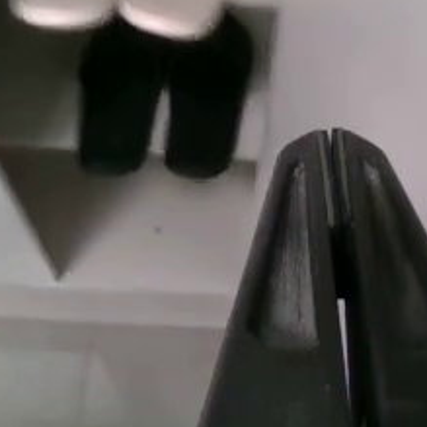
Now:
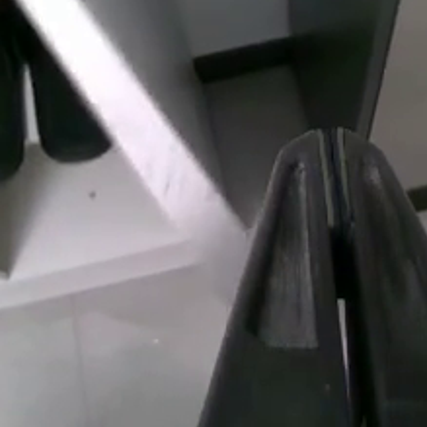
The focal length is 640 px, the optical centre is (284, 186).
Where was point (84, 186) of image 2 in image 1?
[151, 220]
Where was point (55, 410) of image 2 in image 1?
out of view
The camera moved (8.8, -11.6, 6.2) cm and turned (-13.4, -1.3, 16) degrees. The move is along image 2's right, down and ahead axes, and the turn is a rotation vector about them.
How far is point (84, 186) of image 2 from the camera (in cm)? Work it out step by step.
Match in image 1: (151, 220)
Lens distortion: small
Without the rotation = (151, 220) rotated by (13.4, 1.3, -16) degrees = (159, 105)
Disparity in y = 105 - 186 = -81 px
Pixels from centre = 105 - 186 = -81 px
Depth = (focal length * move down - pixels from centre * move ahead) / disparity = (640 * (-11.6) - (-81) * 6.2) / (-81) = (-7424 - (-502.2)) / (-81) = -6921.8 / (-81) = 85.5 cm
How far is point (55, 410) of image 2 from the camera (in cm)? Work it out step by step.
Match in image 1: out of view, so can't triangulate
Depth ≈ 95.4 cm
